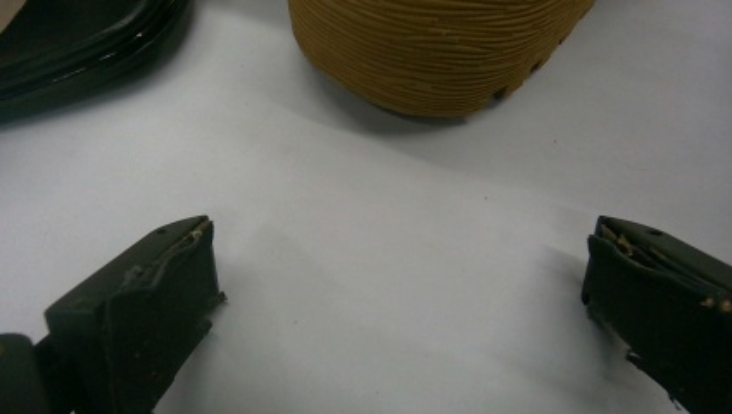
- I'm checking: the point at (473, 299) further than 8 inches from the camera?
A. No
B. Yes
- A. No
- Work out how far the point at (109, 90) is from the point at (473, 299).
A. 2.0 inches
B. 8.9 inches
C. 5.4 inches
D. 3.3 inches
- C. 5.4 inches
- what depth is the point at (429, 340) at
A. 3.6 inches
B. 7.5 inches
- A. 3.6 inches
